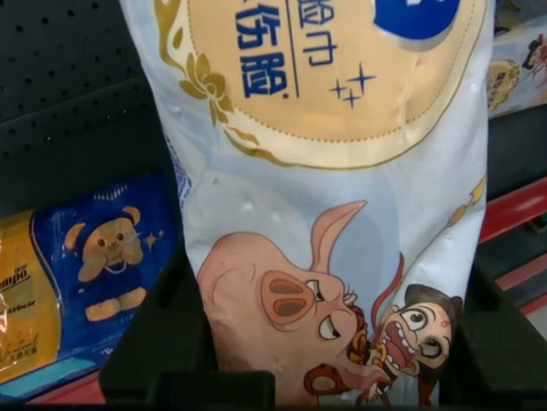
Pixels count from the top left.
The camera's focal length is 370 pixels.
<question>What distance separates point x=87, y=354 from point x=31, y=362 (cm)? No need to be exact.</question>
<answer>4 centimeters</answer>
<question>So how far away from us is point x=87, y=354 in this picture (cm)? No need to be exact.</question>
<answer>27 centimeters</answer>
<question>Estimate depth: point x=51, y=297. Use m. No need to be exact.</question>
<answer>0.29 meters</answer>
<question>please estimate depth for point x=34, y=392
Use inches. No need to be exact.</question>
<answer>11 inches</answer>
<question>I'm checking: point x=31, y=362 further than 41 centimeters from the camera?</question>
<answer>Nope</answer>
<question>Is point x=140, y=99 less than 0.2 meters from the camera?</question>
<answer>Nope</answer>
